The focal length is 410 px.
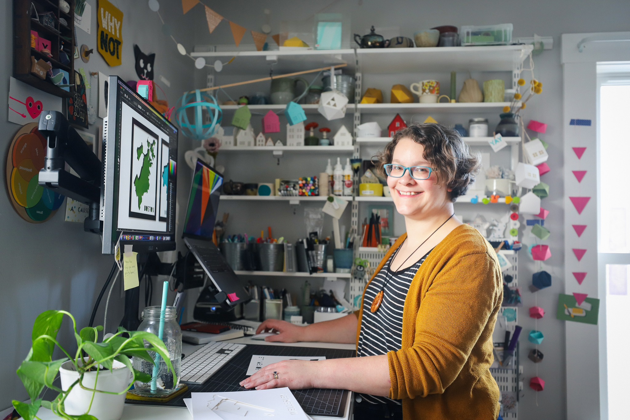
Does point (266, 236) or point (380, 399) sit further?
point (266, 236)

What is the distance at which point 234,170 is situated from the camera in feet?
8.25

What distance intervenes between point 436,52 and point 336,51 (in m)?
0.53

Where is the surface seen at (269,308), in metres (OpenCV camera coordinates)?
(-0.24, 0.52, 2.15)

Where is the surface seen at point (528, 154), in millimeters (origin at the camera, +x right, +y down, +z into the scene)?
(1162, -305, 2250)

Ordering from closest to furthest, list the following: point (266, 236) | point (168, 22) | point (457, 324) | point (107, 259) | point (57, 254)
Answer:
point (457, 324), point (57, 254), point (107, 259), point (168, 22), point (266, 236)

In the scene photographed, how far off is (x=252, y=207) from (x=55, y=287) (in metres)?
1.41

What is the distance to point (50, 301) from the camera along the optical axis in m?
1.13

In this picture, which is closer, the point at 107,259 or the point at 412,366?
the point at 412,366

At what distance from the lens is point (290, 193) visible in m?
2.26

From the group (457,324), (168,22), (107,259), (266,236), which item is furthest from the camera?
(266,236)

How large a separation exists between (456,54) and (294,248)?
4.42 ft

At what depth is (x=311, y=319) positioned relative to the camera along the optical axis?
2223 millimetres

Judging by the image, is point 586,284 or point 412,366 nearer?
point 412,366

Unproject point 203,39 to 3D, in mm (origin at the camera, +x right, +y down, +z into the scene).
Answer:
(-682, -1043, 2529)

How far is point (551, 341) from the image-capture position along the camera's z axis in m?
2.29

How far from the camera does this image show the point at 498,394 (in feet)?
3.70

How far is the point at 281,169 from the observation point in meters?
2.50

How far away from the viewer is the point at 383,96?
246 centimetres

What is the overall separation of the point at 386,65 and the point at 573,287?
1.61 m

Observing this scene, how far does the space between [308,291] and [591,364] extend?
157 centimetres

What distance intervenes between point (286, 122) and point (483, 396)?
1.85 m

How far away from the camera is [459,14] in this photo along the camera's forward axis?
7.97 ft
